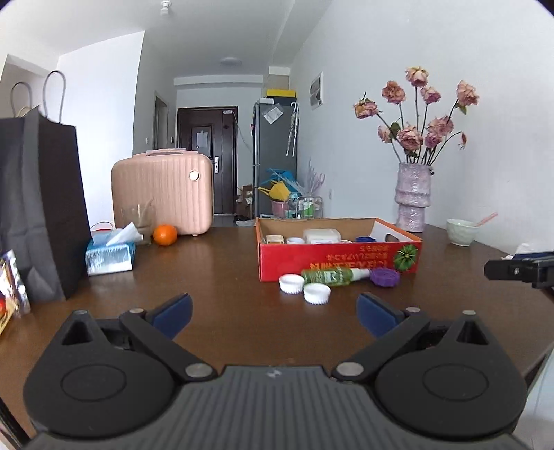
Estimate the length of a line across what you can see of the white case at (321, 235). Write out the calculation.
Real size ≈ 9.0 cm
Endpoints: (303, 236), (340, 235)
Size in pixels = √((340 - 303)² + (236 - 235)²) = 37 px
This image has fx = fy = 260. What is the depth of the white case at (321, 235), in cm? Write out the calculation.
Depth = focal length · real size / size in pixels = 260 · 9.0 / 37 = 63.2 cm
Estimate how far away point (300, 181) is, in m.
3.08
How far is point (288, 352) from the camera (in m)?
0.26
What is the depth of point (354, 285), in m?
0.42
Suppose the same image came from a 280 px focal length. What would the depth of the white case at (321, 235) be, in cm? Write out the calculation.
Depth = focal length · real size / size in pixels = 280 · 9.0 / 37 = 68.1 cm
